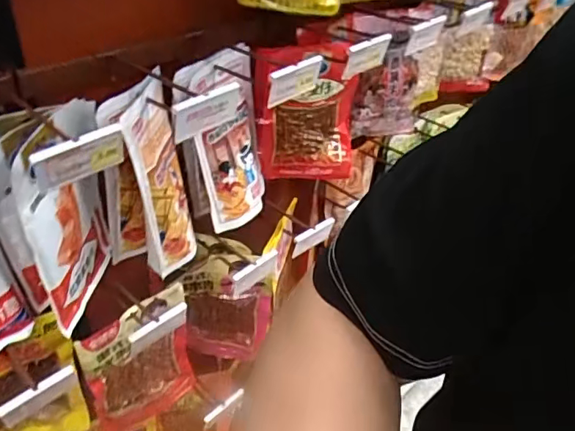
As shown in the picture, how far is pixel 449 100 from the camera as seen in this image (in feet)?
4.312

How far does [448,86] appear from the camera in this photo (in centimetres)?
132.9

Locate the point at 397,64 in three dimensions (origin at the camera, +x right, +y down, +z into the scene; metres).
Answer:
(0.214, -0.296, 1.029)

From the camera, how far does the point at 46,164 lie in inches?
17.74

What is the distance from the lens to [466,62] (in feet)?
4.288

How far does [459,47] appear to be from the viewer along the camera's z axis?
4.103ft

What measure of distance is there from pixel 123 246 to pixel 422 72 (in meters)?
0.738

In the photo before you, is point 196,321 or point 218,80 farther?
point 196,321

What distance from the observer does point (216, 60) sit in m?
0.741

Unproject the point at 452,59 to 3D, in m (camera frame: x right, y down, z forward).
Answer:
(0.396, -0.376, 1.265)

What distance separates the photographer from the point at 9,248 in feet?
2.024

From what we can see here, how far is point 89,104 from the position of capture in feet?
1.956

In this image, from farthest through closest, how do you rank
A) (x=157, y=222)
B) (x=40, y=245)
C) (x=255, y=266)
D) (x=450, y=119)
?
1. (x=450, y=119)
2. (x=255, y=266)
3. (x=157, y=222)
4. (x=40, y=245)

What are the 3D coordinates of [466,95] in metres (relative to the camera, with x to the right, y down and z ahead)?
(0.451, -0.303, 1.331)

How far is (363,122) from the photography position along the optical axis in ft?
3.500

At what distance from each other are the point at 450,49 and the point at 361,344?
111.8 centimetres

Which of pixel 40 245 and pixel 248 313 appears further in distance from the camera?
pixel 248 313

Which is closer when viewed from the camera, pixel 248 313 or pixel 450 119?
pixel 248 313

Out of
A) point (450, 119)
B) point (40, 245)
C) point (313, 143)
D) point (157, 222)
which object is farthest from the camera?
point (450, 119)

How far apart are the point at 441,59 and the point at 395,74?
8.88 inches

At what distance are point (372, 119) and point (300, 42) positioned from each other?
0.255 metres

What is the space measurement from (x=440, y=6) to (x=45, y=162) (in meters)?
0.903

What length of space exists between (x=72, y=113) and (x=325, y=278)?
41.1 centimetres
